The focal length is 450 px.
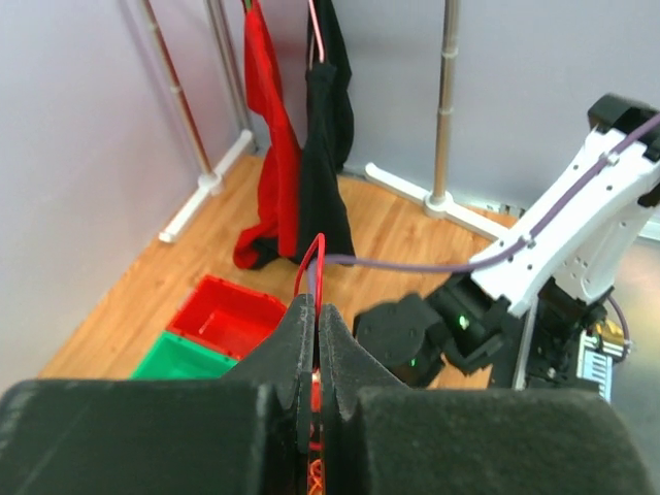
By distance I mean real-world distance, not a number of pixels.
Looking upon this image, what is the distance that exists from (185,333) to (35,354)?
273 mm

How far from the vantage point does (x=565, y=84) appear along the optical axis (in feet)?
2.442

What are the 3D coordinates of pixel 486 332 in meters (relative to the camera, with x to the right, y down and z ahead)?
(0.140, 0.077, 0.403)

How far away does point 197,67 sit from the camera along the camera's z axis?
91.4 centimetres

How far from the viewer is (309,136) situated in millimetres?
566

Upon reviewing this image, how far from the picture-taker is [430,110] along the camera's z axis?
2.873ft

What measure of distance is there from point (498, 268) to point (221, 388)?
16.49 inches

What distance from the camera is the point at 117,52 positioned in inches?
28.90

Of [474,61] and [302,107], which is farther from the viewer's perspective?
[474,61]

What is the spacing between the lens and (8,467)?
30 mm

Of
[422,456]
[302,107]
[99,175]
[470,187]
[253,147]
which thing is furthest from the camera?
[253,147]

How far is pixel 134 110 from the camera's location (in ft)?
2.634

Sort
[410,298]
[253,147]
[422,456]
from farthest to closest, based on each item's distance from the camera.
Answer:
[253,147] > [410,298] > [422,456]

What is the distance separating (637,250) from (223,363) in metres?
0.765

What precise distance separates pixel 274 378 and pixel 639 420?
0.753 m

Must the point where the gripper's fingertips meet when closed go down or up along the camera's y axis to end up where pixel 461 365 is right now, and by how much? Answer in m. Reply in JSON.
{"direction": "down", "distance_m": 0.090}

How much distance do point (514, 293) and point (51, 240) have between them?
69.5 centimetres

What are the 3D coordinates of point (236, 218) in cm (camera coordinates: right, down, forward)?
(-20.2, -6.3, 95.8)

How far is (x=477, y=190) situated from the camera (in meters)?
0.978

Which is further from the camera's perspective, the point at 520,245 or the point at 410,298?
the point at 520,245

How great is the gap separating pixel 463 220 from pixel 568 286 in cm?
30.8

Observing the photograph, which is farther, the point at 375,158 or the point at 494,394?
the point at 375,158

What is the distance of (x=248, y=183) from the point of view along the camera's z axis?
1.024m

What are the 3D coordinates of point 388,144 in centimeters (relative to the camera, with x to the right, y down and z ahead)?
(12.6, -22.4, 97.9)

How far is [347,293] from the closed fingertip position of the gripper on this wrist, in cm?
67.1

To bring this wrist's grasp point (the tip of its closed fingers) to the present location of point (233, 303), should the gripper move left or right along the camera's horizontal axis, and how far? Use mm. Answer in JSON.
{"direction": "left", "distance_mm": 165}

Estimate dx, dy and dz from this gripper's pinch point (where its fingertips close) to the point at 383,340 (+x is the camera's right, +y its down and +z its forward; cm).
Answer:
(4.8, 5.7, 21.8)
